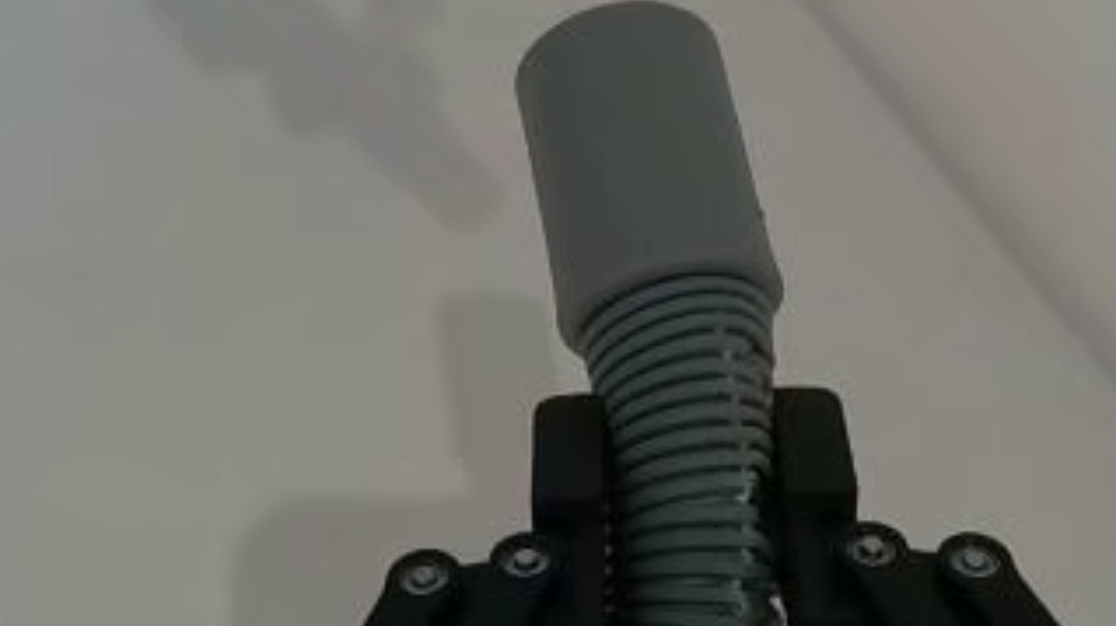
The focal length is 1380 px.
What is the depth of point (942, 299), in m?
0.410
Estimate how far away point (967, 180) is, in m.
0.452
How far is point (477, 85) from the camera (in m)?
0.405
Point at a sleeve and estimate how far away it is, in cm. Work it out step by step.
Location: (638, 148)
Edge pixels: (537, 187), (743, 147)
Size in the image = sqrt((743 - 537)^2 + (187 - 147)^2) = 210 px
True size ≈ 2.6 cm
Depth = focal length * true size / size in the image = 1380 * 2.6 / 210 = 17.1 cm
